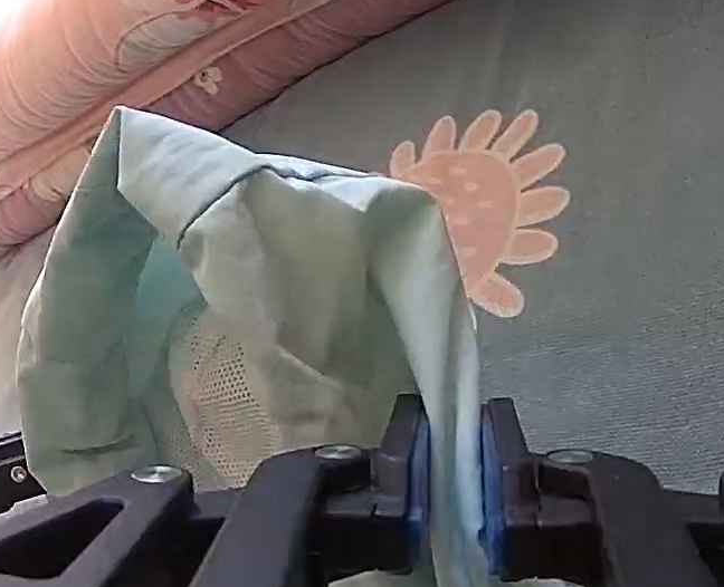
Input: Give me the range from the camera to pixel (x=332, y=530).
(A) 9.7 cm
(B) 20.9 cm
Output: (A) 9.7 cm
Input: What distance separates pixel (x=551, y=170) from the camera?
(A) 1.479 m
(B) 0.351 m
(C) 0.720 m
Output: (B) 0.351 m
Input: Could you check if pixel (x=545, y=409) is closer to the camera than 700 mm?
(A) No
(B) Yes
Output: (B) Yes
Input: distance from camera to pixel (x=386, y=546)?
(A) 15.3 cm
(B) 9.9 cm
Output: (B) 9.9 cm
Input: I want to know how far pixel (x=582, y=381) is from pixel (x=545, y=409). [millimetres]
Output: 17 mm
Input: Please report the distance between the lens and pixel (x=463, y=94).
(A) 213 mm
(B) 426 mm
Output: (B) 426 mm
